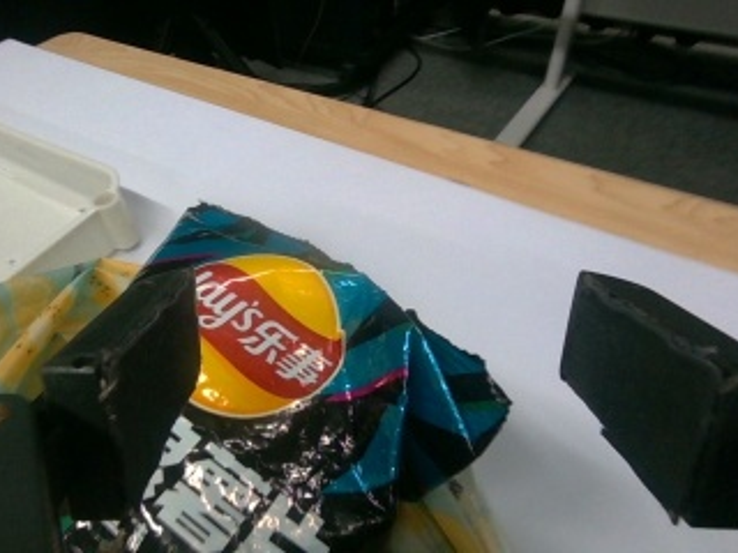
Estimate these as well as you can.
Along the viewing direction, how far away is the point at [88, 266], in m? 0.219 m
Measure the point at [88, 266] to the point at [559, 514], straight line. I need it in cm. 22.9 cm
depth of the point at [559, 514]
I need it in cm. 21.0 cm
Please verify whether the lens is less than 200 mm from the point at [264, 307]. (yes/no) yes
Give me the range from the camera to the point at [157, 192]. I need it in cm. 35.0 cm
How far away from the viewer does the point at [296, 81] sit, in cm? 162.0 cm
